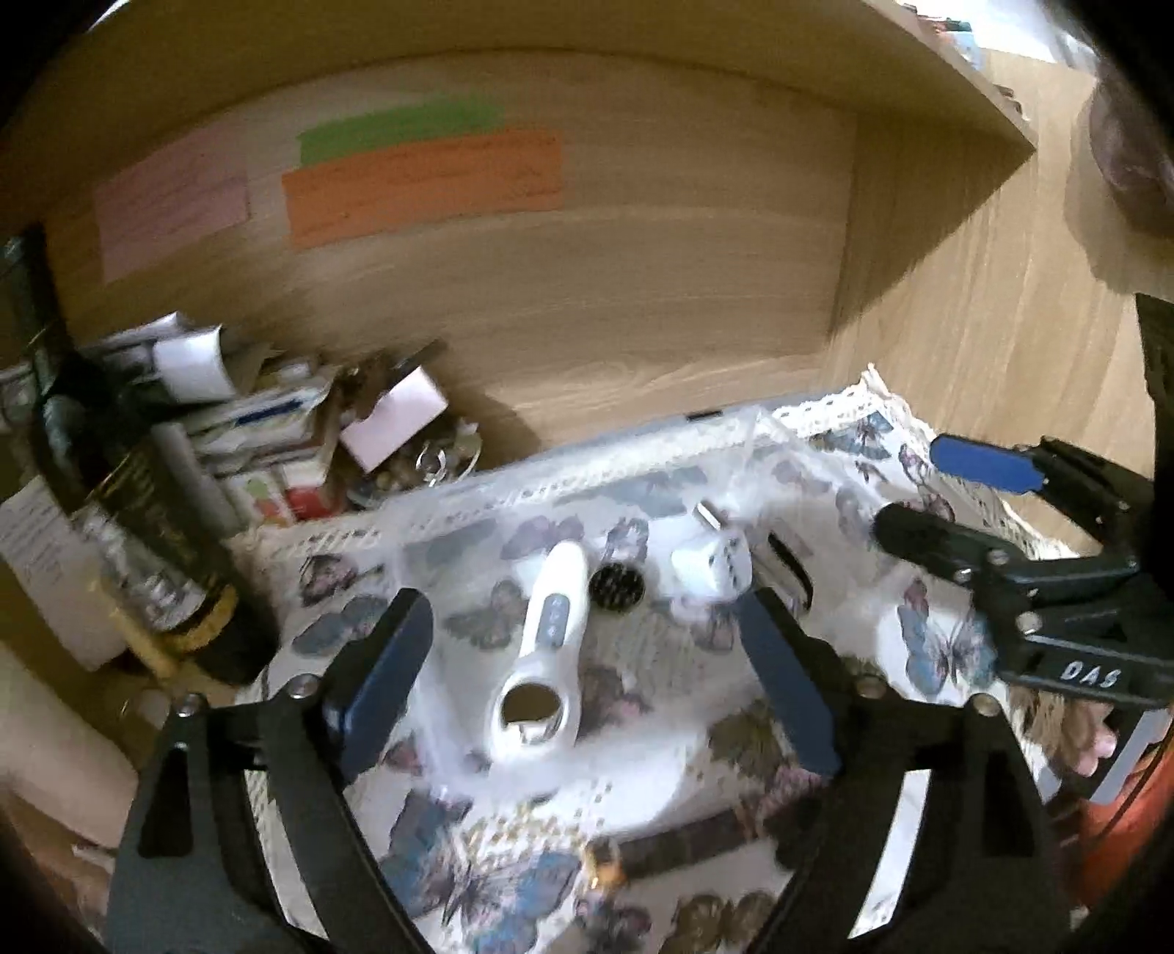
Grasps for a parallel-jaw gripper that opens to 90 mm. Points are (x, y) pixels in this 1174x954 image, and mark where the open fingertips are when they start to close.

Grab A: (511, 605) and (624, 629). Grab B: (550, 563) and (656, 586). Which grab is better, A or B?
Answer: A

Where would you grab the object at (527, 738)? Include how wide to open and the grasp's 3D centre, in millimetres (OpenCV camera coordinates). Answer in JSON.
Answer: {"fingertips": [[503, 633], [603, 671]], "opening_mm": 59, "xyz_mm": [-18, 95, 226]}

